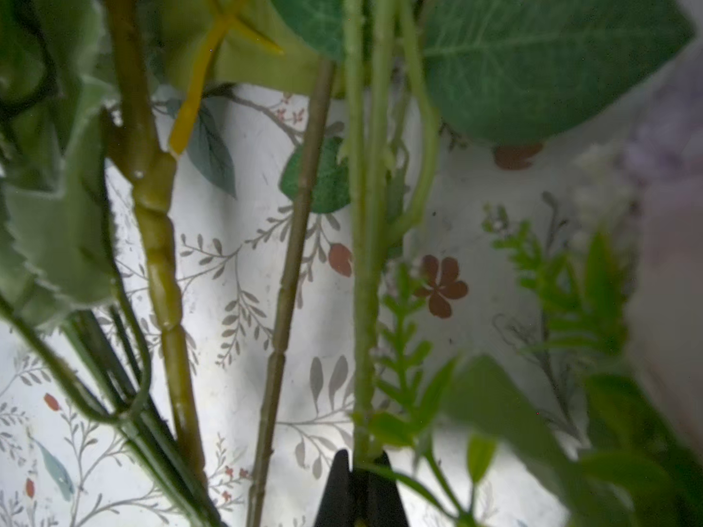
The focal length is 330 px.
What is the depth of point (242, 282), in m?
0.12
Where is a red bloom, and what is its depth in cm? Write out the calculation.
Location: (446, 288)
Opposite edges: (436, 316), (449, 257)
Size in pixels = √((449 - 436)² + (316 - 257)²) = 60 px
Actual size ≈ 1.7 cm
Distance from the camera = focal length × actual size / size in pixels = 330 × 1.7 / 60 = 9.3 cm
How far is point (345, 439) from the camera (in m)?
0.11
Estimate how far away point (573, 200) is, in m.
0.09
